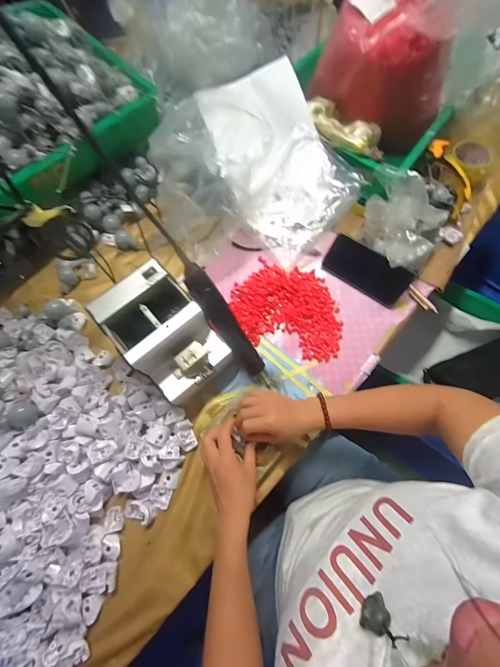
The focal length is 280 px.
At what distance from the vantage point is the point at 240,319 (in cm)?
53.1

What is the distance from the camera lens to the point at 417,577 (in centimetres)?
21.5

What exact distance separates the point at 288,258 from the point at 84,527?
0.58 metres

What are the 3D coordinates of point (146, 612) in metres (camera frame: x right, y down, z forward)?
(-0.152, 0.409, 0.407)

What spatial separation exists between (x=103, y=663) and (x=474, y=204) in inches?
44.64

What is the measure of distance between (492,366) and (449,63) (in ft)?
2.54

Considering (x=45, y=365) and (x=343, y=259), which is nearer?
(x=45, y=365)

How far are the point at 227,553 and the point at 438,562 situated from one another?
0.817 ft

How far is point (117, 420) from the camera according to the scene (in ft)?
1.50

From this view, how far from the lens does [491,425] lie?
0.28 metres

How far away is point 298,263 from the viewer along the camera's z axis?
591 mm

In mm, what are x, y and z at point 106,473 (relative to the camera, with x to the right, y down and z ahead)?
(-221, 216, 428)

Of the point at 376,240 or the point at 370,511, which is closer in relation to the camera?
the point at 370,511

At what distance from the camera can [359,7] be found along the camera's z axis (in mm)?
529

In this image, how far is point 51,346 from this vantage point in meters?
0.52

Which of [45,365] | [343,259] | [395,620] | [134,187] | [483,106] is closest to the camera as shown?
[395,620]

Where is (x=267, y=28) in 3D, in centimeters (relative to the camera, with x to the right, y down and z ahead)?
(5.6, -94.8, 86.2)

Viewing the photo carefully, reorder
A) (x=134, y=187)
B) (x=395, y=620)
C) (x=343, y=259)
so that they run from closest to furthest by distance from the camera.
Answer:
1. (x=395, y=620)
2. (x=343, y=259)
3. (x=134, y=187)

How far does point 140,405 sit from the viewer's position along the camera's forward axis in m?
0.47

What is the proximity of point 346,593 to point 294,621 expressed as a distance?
0.05 m

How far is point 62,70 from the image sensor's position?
523mm

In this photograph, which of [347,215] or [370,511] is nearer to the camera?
[370,511]

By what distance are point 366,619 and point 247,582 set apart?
18.7 cm
